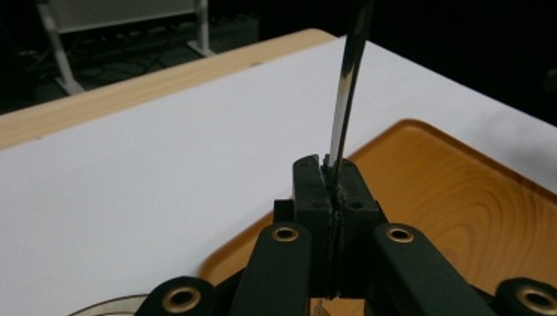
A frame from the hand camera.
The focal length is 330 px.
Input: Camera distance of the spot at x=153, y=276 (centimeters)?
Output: Its depth is about 25.7 centimeters.
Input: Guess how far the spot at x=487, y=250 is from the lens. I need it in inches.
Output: Estimated at 12.0 inches.
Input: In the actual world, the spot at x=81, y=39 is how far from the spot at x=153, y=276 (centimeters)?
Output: The distance is about 194.4 centimeters.
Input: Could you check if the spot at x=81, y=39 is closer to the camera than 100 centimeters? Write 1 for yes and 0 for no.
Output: 0
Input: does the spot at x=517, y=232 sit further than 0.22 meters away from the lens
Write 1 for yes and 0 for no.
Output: 1
